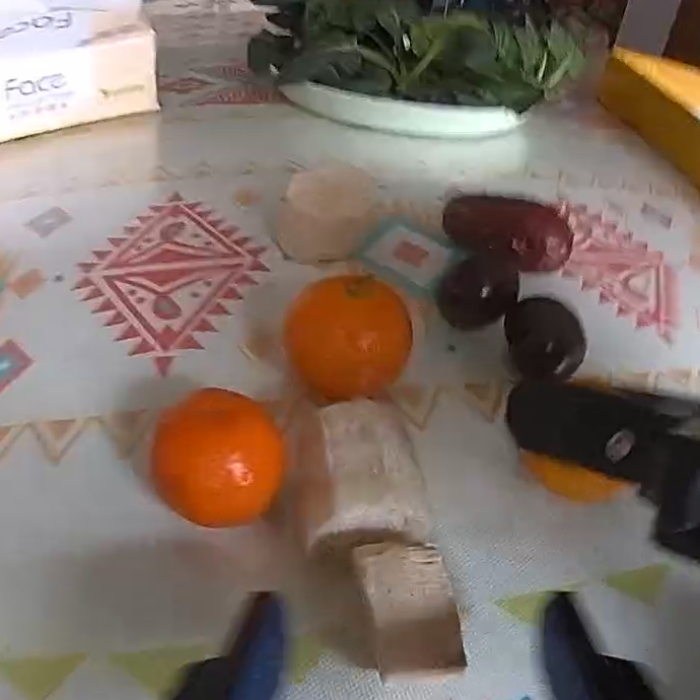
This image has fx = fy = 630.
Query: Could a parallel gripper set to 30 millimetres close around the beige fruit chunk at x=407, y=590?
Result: yep
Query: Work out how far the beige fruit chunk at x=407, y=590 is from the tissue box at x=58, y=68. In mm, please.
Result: Somewhere around 315 millimetres.
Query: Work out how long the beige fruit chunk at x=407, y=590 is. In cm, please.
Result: I'd put the beige fruit chunk at x=407, y=590 at 2.6 centimetres.
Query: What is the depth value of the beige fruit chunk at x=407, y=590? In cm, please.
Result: 11.7 centimetres or so.
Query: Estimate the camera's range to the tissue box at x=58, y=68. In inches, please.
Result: It's 9.6 inches away.
